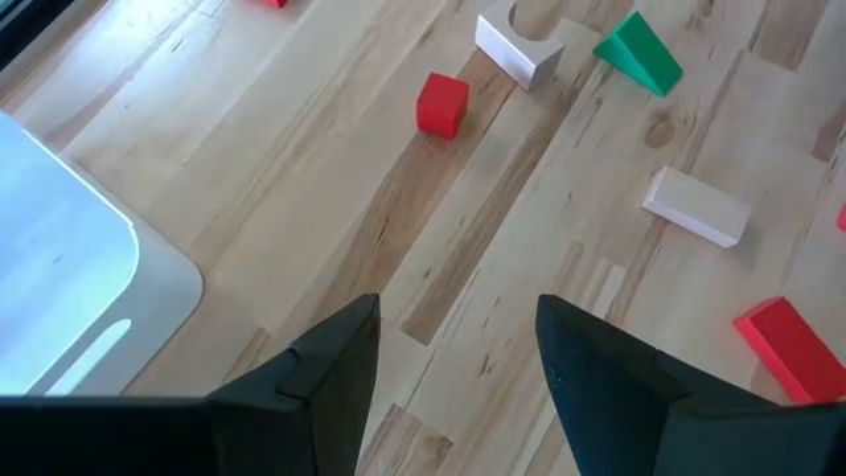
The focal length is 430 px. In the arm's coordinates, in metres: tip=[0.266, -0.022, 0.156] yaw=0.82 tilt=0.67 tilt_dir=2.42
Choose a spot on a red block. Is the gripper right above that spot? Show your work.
Red block: at (800, 361)
Going straight down, the gripper lands at: (448, 355)
Gap right in the image: about 0.209 m
Gap up in the image: about -0.005 m
Image right, in the arm's axes = (cos(yaw), sin(yaw)) = (cos(0.82), sin(0.82)) = (0.682, 0.731)
Image up, in the arm's axes = (-sin(yaw), cos(yaw)) = (-0.731, 0.682)
Move = gap right * image right + gap up * image up = 0.209 * (0.682, 0.731) + (-0.005) * (-0.731, 0.682) = (0.146, 0.149) m
New position = tip + move = (0.266, -0.022) + (0.146, 0.149) = (0.412, 0.127) m
Length of the move = sqrt(0.146^2 + 0.149^2) = 0.209 m
Lined up (within 0.02 m)? 0.209 >= 0.02, so no
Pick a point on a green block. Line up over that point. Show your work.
Green block: at (632, 48)
Going straight down, the gripper lands at: (448, 355)
Gap right in the image: about 0.138 m
Gap up in the image: about 0.217 m
Image right, in the arm's axes = (cos(yaw), sin(yaw)) = (cos(0.82), sin(0.82)) = (0.682, 0.731)
Image up, in the arm's axes = (-sin(yaw), cos(yaw)) = (-0.731, 0.682)
Move = gap right * image right + gap up * image up = 0.138 * (0.682, 0.731) + 0.217 * (-0.731, 0.682) = (-0.065, 0.249) m
New position = tip + move = (0.266, -0.022) + (-0.065, 0.249) = (0.201, 0.227) m
Length of the move = sqrt((-0.065)^2 + 0.249^2) = 0.257 m
Already lined up (within 0.02 m)? 0.257 >= 0.02, so no
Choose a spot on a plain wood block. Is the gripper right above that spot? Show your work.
Plain wood block: at (682, 200)
Going straight down, the gripper lands at: (448, 355)
Gap right in the image: about 0.157 m
Gap up in the image: about 0.099 m
Image right, in the arm's axes = (cos(yaw), sin(yaw)) = (cos(0.82), sin(0.82)) = (0.682, 0.731)
Image up, in the arm's axes = (-sin(yaw), cos(yaw)) = (-0.731, 0.682)
Move = gap right * image right + gap up * image up = 0.157 * (0.682, 0.731) + 0.099 * (-0.731, 0.682) = (0.035, 0.182) m
New position = tip + move = (0.266, -0.022) + (0.035, 0.182) = (0.301, 0.160) m
Length of the move = sqrt(0.035^2 + 0.182^2) = 0.185 m
Lined up (within 0.02 m)? 0.185 >= 0.02, so no
